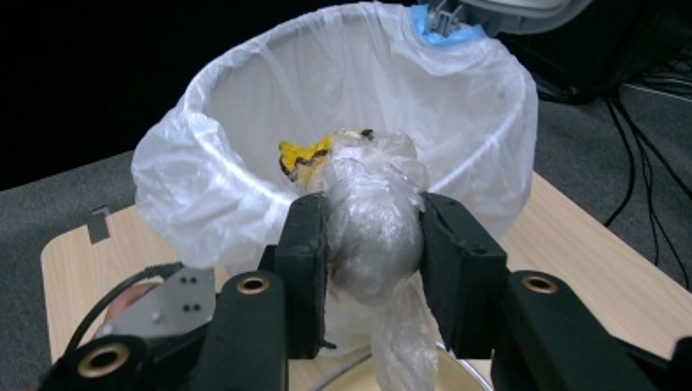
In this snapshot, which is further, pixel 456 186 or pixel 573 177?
pixel 573 177

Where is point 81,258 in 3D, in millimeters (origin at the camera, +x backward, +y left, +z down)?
(-434, 309, 74)

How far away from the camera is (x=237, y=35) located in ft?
3.94

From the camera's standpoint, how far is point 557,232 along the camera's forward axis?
0.46m

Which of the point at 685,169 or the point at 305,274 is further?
the point at 685,169

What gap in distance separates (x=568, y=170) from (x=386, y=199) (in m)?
1.50

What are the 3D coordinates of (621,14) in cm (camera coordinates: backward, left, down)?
(-134.2, -95.8, -62.9)

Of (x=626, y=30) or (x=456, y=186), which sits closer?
(x=456, y=186)

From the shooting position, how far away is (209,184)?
0.20 m

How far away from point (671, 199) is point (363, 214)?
1.62 m

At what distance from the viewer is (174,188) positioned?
0.22 metres

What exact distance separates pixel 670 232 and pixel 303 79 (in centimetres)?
139.3

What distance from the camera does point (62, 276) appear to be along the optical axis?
16.51 inches

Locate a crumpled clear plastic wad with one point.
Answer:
(374,225)

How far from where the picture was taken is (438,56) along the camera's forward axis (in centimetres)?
27.9

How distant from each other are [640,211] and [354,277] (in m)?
1.51

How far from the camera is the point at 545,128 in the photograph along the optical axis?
1.51 m

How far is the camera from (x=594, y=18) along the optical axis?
1.41m
